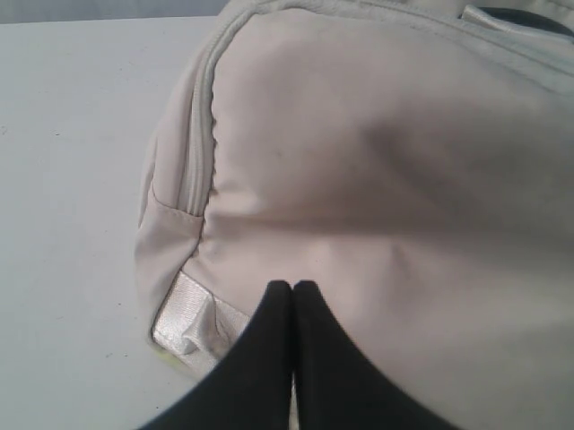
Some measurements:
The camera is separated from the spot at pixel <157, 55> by 556 mm.
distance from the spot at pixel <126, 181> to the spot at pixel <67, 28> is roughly 374 mm
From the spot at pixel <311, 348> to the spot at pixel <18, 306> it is 260 mm.
